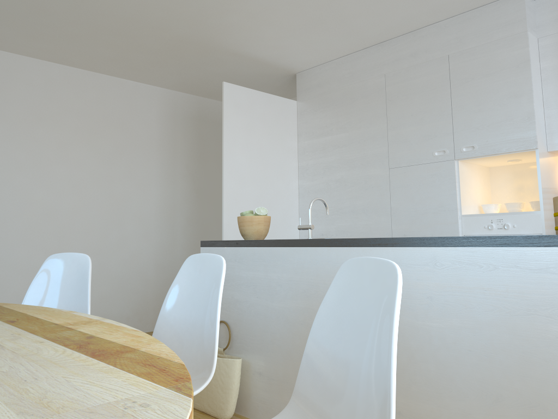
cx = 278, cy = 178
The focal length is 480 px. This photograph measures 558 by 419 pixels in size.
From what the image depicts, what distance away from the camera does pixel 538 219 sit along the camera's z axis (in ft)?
10.9

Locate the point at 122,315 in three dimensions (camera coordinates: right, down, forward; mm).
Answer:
(-1607, 1399, 4948)

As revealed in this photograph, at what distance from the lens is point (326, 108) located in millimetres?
4778

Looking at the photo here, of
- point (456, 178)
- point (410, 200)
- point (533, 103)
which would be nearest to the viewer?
point (533, 103)

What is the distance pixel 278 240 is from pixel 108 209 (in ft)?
9.81

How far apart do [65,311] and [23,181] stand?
11.0ft

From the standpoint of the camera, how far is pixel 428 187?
154 inches

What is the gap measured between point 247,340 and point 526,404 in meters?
1.45

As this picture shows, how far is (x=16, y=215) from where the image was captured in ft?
14.3

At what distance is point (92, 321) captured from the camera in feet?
4.43

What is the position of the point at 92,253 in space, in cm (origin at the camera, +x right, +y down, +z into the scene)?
(-186, 74, 480)

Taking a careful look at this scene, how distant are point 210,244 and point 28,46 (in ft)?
9.09

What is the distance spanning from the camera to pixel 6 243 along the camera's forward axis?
4288mm

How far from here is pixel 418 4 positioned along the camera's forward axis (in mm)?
3650

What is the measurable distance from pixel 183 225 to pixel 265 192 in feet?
4.55

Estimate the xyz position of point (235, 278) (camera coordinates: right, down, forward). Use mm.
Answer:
(-252, 570, 2769)

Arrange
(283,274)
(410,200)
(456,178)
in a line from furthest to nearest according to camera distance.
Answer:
(410,200) → (456,178) → (283,274)

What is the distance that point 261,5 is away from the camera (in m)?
3.63

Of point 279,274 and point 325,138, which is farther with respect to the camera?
point 325,138

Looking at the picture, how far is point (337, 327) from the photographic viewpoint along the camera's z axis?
4.04 feet

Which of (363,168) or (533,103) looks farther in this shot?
(363,168)

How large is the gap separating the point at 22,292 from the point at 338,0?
3.69m

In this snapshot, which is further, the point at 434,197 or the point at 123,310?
the point at 123,310
